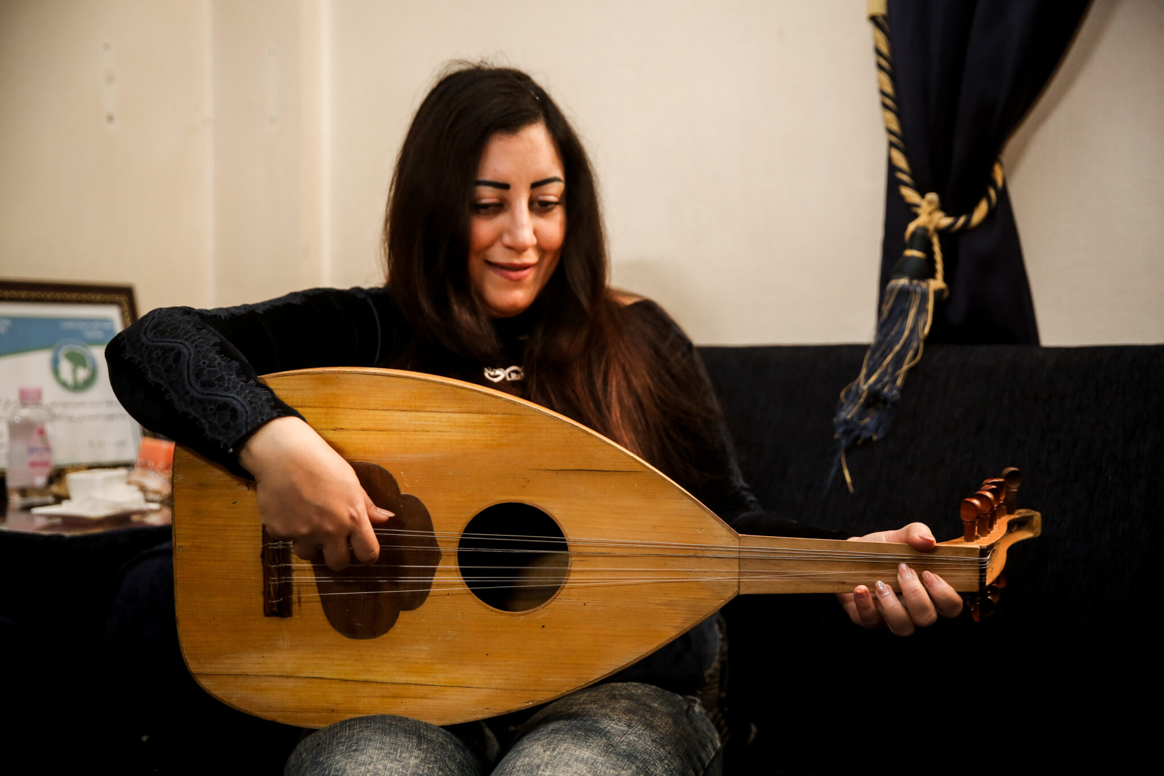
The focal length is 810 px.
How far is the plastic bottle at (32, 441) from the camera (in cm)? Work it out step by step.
Opposite edges: (27, 387), (30, 507)
True size ≈ 25.6 cm
Size in the image = √((30 - 27)² + (507 - 387)²) = 120 px
Distance = focal length · true size / size in the image = 810 · 25.6 / 120 = 172.8 cm
